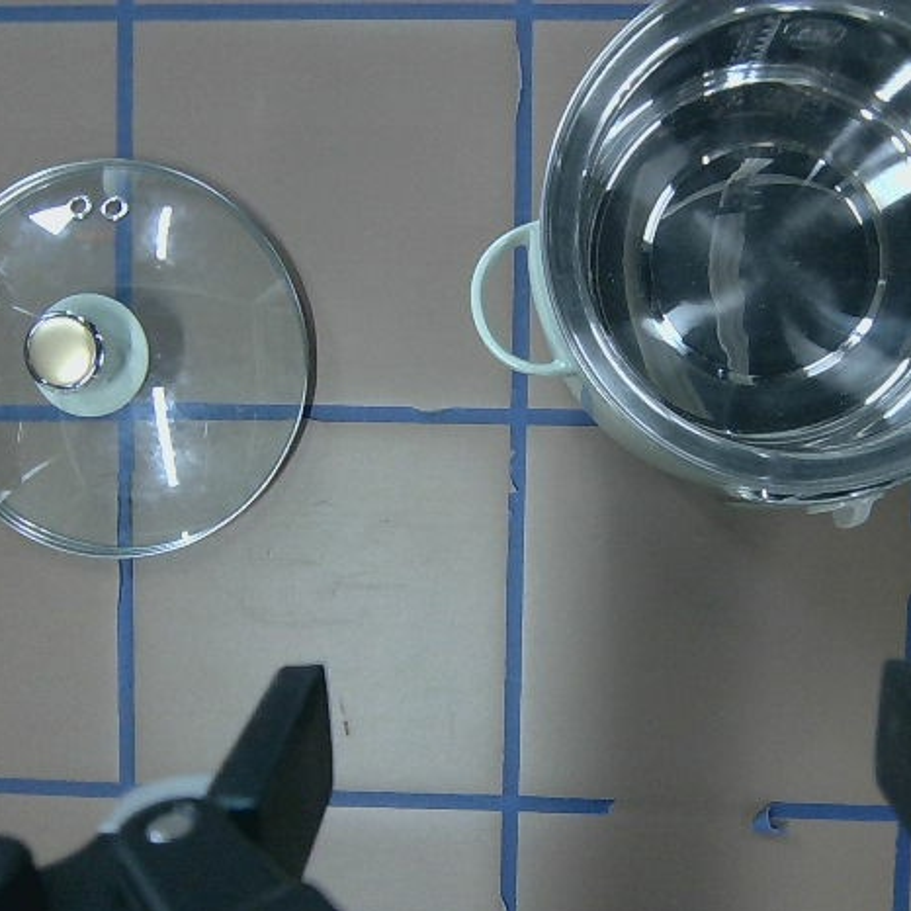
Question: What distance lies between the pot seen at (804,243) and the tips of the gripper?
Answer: The fingertips are 0.393 m from the pot.

